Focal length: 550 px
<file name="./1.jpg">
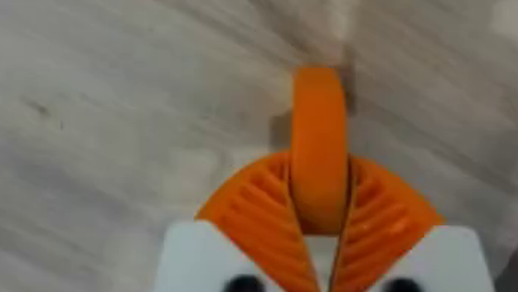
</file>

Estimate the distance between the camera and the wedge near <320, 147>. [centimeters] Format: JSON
{"result_cm": 18.5}
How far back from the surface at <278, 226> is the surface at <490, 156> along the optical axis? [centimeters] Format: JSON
{"result_cm": 9.1}
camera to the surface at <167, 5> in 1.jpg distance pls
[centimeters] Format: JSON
{"result_cm": 25.0}
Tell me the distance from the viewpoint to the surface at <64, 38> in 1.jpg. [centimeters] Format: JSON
{"result_cm": 26.1}
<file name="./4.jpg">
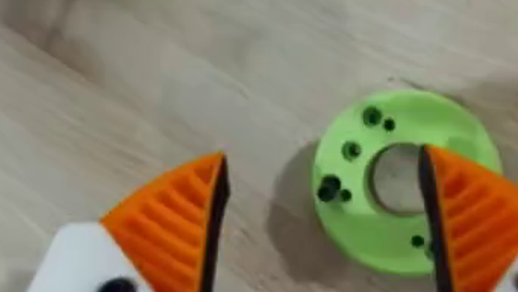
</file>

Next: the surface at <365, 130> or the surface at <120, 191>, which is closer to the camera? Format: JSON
{"result": "surface at <365, 130>"}
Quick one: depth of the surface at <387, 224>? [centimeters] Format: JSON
{"result_cm": 25.7}
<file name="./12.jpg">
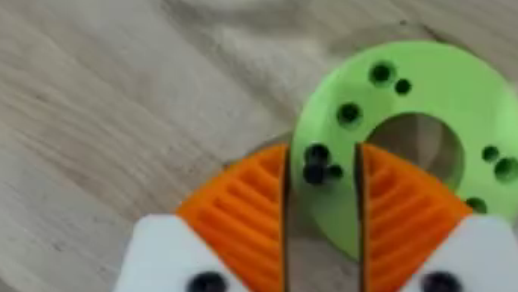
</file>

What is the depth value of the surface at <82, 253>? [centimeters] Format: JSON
{"result_cm": 24.4}
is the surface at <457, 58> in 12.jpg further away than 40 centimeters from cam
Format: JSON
{"result": false}
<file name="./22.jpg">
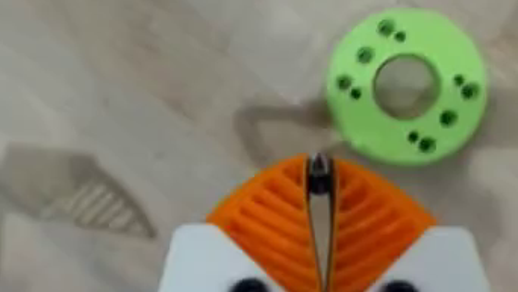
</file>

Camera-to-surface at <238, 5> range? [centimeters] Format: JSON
{"result_cm": 33.1}
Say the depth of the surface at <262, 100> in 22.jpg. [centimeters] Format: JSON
{"result_cm": 33.2}
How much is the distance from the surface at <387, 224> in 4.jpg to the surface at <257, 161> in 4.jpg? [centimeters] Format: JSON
{"result_cm": 8.0}
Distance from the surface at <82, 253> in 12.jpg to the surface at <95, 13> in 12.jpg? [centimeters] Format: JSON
{"result_cm": 10.1}
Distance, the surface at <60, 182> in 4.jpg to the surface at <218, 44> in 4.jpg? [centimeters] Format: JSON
{"result_cm": 12.5}
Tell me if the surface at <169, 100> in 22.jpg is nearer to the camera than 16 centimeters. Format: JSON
{"result": false}
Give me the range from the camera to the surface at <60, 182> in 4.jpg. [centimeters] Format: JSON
{"result_cm": 33.9}
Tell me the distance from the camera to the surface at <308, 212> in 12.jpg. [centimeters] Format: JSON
{"result_cm": 22.7}
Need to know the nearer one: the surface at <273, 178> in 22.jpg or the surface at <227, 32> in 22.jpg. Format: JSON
{"result": "surface at <273, 178> in 22.jpg"}
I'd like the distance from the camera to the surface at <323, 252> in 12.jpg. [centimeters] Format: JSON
{"result_cm": 22.9}
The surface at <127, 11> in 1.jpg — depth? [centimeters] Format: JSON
{"result_cm": 25.3}
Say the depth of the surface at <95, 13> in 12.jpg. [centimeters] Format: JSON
{"result_cm": 22.8}
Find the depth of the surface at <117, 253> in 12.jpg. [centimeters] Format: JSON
{"result_cm": 24.2}
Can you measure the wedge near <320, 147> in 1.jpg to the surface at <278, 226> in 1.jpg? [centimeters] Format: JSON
{"result_cm": 3.4}
